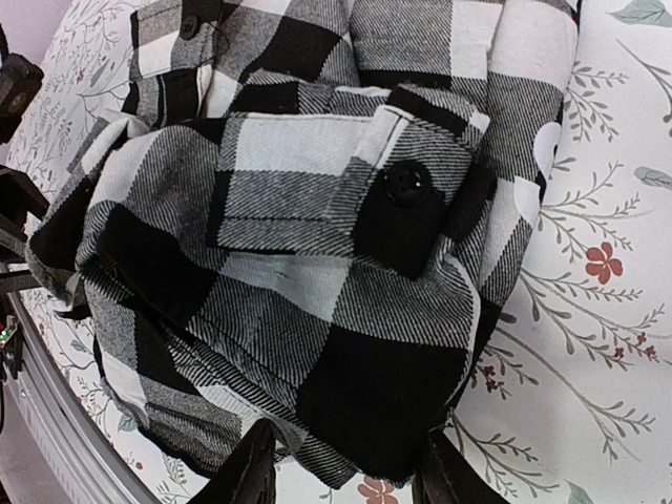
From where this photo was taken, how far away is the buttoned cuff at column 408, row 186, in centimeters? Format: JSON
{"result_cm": 9.1}
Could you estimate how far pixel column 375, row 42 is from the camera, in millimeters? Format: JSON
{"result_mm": 114}
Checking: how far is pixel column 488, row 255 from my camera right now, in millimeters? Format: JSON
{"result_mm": 104}
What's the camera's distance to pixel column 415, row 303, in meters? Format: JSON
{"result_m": 0.096}
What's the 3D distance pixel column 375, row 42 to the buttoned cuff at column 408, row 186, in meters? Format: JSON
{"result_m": 0.063}
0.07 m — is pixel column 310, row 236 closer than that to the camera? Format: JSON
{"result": false}
